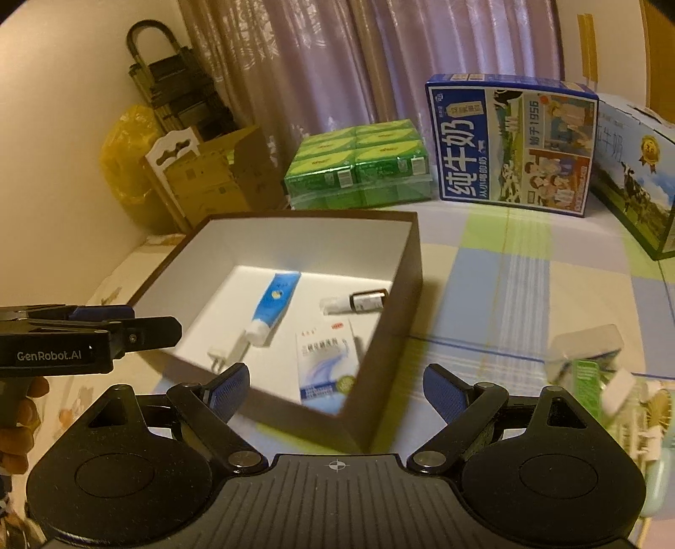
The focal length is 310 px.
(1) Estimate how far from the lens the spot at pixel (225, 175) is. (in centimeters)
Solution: 107.6 centimeters.
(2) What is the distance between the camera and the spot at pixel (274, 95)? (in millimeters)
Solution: 1472 millimeters.
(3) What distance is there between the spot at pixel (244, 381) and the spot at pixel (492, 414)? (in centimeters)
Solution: 9.4 centimeters.
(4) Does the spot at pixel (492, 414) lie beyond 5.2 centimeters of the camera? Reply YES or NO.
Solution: YES.
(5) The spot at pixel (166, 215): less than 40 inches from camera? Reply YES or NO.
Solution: NO.
